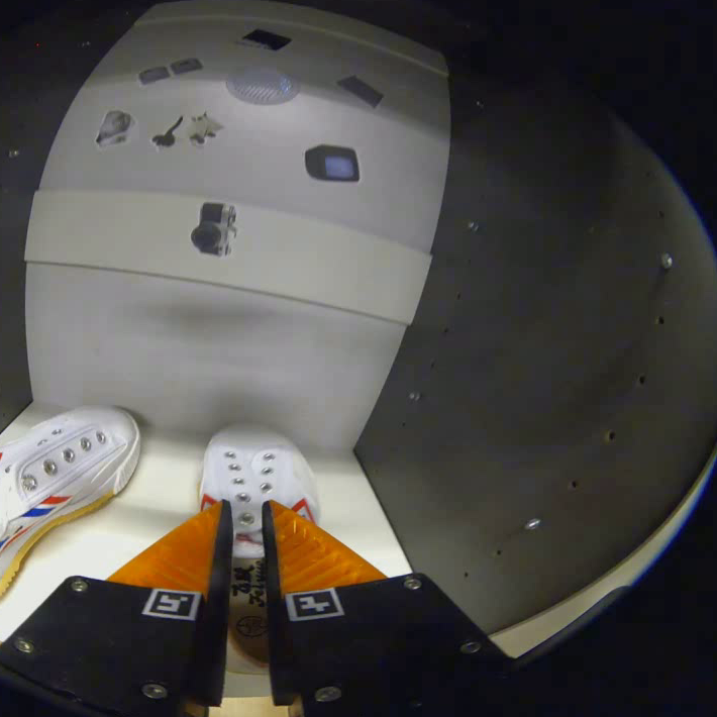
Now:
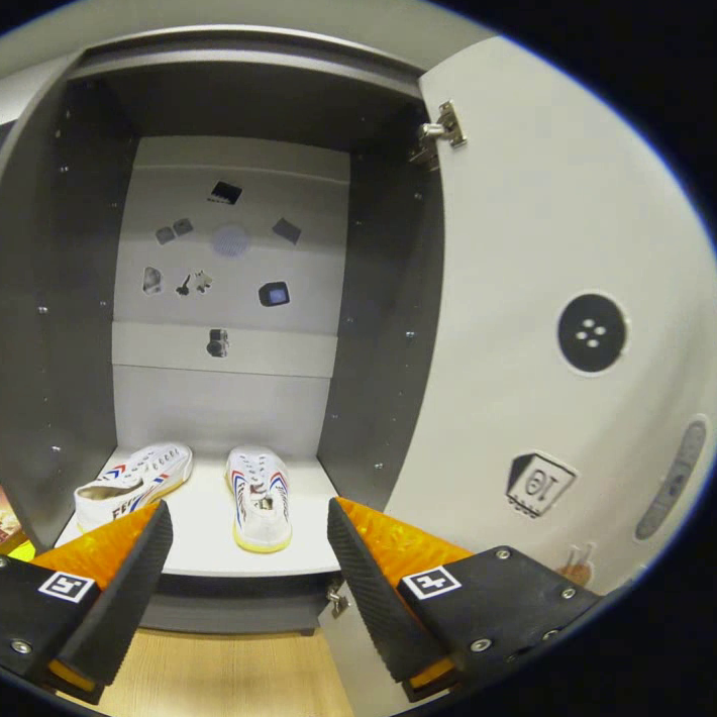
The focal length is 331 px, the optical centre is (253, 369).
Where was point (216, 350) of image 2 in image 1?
[210, 242]
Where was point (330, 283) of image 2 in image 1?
[426, 173]
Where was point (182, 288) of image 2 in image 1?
[164, 136]
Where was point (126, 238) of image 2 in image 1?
[92, 85]
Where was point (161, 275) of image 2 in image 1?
[131, 120]
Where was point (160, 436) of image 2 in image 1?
[93, 392]
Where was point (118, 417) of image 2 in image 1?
[32, 352]
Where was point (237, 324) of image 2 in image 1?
[259, 201]
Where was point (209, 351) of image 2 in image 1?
[197, 243]
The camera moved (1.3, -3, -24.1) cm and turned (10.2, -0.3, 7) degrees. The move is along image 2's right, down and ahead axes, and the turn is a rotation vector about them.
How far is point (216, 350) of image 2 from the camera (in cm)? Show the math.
Match in image 1: (210, 242)
Lens distortion: too large to triangulate
Estimated depth: about 49.7 cm
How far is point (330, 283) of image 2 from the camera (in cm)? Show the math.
Match in image 1: (426, 173)
Lens distortion: too large to triangulate
Estimated depth: about 49.3 cm
